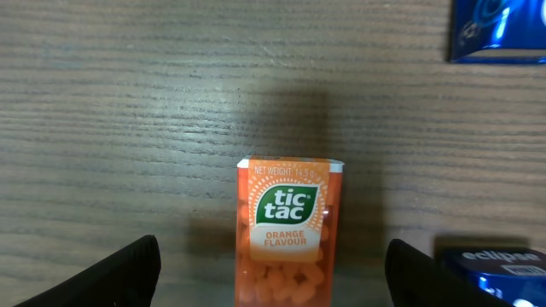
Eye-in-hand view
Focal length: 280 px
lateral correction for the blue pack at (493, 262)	right
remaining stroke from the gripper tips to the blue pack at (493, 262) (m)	0.007
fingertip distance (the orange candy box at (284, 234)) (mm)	12
